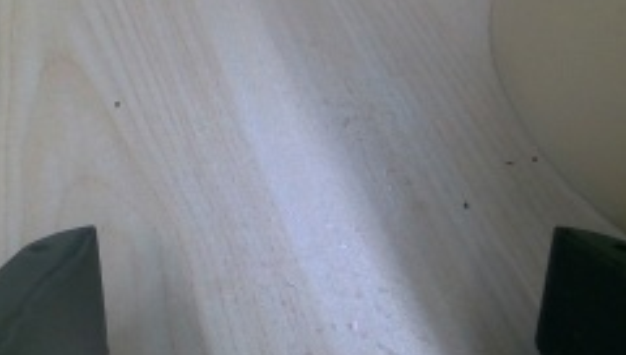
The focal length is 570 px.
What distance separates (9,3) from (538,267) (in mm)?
143

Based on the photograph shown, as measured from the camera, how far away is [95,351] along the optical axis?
9.2cm

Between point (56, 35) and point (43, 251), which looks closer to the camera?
point (43, 251)

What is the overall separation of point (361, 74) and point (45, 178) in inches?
2.97

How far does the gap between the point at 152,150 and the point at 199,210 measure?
19 mm

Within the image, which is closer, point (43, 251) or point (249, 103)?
point (43, 251)

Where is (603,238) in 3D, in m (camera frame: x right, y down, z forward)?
(0.041, 0.009, 0.084)

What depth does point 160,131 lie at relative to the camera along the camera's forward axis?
4.95 inches

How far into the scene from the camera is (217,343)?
10.0 cm

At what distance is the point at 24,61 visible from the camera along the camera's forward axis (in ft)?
0.443

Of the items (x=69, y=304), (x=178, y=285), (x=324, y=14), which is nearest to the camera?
(x=69, y=304)

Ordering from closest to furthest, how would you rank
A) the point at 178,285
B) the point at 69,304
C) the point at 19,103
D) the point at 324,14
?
the point at 69,304 < the point at 178,285 < the point at 19,103 < the point at 324,14

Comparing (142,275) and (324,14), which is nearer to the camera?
(142,275)

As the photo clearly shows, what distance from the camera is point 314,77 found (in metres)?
0.137

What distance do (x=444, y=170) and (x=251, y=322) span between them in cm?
5.3

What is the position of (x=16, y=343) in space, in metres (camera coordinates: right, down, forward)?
(-0.034, 0.019, 0.062)

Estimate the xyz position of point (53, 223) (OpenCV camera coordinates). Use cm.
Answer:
(-5.3, 0.9, 11.1)

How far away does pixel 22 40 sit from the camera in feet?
0.456

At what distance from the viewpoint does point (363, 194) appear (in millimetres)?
120

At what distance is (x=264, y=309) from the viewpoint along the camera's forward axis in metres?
0.104

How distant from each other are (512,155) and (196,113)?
0.070 meters

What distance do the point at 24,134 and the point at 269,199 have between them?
0.189 feet

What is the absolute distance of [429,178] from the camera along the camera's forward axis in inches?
4.84
